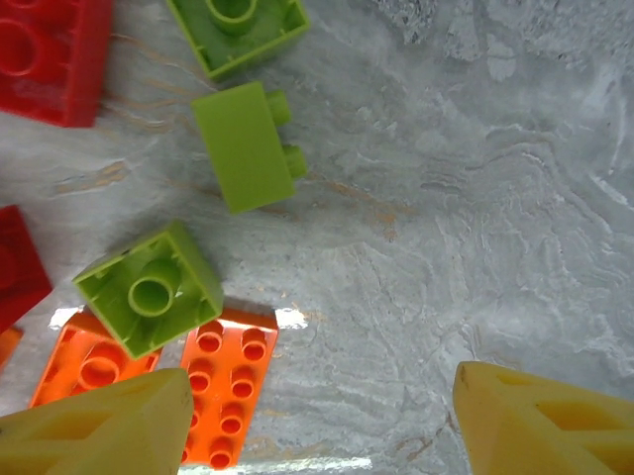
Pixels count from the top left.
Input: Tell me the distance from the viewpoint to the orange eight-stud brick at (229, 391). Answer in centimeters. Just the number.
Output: 14.4
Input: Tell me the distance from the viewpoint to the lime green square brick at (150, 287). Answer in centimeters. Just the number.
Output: 12.1
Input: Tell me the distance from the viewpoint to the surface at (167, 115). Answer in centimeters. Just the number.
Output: 12.5
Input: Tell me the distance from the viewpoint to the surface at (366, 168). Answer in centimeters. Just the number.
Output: 14.2
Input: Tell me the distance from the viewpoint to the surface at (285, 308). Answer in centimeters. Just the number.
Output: 15.1
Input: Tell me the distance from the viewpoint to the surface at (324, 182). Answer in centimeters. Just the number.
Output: 14.0
